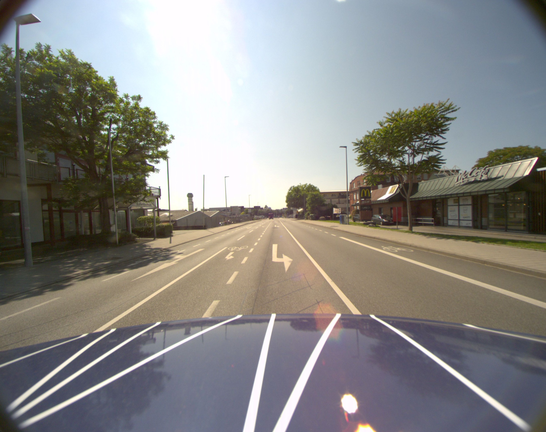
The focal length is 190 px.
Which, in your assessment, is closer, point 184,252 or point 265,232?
point 184,252

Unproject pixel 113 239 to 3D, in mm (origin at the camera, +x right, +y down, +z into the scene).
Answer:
(-10025, 1344, 11972)

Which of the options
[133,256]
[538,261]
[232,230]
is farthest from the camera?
[232,230]

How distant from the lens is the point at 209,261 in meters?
7.56

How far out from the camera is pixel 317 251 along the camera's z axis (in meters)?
8.54

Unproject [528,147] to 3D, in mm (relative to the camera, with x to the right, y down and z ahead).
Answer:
(56121, -15521, 42232)

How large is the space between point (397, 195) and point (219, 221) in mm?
26129

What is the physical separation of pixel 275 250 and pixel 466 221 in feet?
67.0

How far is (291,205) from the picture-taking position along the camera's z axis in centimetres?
6840

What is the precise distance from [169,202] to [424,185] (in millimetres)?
28795

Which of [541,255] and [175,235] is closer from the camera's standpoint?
[541,255]

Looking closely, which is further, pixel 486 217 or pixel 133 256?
pixel 486 217

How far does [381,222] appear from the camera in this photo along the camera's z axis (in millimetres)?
25721

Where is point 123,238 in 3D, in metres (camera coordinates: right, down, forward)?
(-9.54, 1.27, 12.12)

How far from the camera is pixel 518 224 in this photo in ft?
46.9

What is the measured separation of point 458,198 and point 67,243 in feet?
105

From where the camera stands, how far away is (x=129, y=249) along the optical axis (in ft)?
37.1

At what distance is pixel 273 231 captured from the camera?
18793 mm

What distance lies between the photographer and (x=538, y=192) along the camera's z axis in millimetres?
13338

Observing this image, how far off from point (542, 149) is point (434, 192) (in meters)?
41.9

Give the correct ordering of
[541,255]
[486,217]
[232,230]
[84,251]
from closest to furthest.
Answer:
1. [541,255]
2. [84,251]
3. [486,217]
4. [232,230]

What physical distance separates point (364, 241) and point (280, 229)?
38.8 feet

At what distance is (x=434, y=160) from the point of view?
41.0 ft
